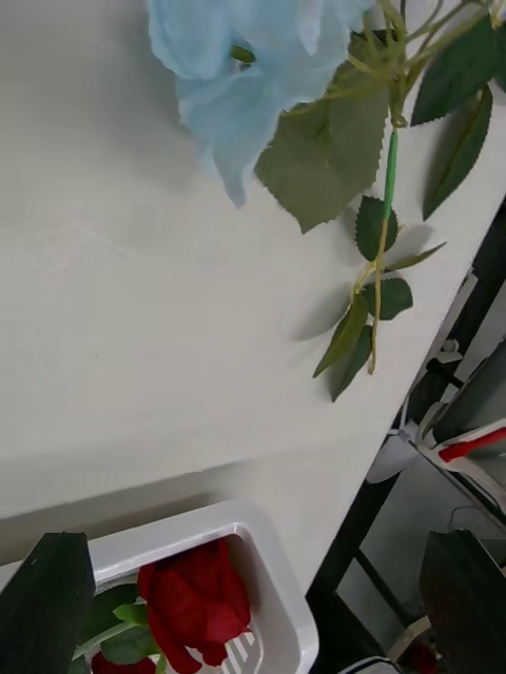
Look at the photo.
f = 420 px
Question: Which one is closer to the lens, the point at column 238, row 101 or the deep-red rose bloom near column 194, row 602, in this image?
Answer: the point at column 238, row 101

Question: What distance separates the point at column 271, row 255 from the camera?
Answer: about 23.1 centimeters

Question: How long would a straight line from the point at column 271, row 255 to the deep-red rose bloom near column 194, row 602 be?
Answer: about 22.0 centimeters

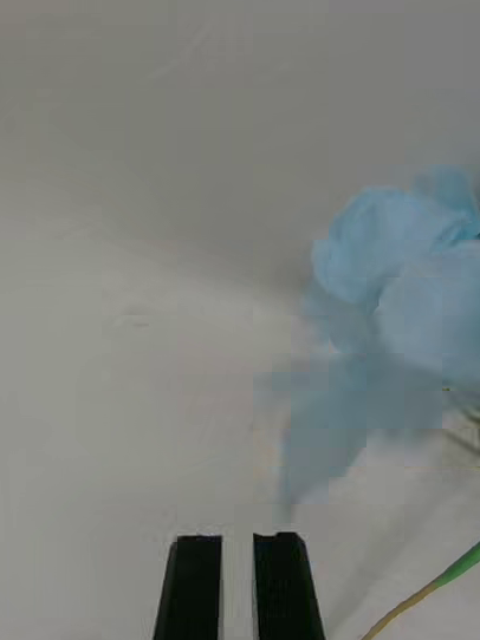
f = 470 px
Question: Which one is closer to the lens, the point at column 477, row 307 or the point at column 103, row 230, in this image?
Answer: the point at column 477, row 307

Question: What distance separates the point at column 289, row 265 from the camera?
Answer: about 16.4 centimeters

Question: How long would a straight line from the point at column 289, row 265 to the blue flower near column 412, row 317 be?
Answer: about 4.5 centimeters

